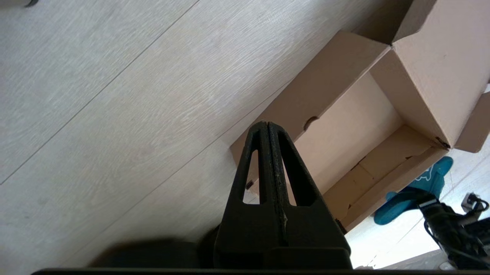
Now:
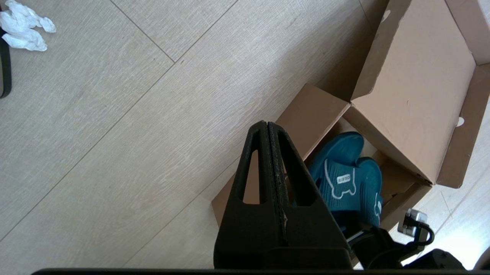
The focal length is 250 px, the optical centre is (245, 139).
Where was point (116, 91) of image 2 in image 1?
[147, 14]
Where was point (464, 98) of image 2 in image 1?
out of view
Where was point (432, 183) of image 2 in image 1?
[449, 147]
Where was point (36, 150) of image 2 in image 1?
[62, 70]
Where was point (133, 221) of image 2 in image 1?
[152, 158]
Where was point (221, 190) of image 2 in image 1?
[240, 136]
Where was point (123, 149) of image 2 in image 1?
[148, 80]
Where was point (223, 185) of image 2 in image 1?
[243, 130]
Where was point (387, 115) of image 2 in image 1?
[423, 67]
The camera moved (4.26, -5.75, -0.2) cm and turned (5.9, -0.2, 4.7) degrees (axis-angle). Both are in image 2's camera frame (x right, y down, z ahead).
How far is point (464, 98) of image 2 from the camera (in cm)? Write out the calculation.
Same point in image 1: out of view, so can't triangulate
Estimated depth ≈ 52.8 cm
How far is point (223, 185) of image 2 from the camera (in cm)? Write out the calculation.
Same point in image 1: (243, 130)
Lens distortion: small
Corrected for the turn = (243, 130) rotated by (-5.9, 0.2, -4.7) degrees = (244, 156)
Disparity in y = 156 − 185 = -29 px
Pixels from centre = 156 − 139 = 17 px
Depth = (focal length × move down − pixels from centre × move ahead) / disparity = (250 × (-5.75) − 17 × (-0.2)) / (-29) = (-1437.5 − (-3.4)) / (-29) = -1434.1 / (-29) = 49.5 cm
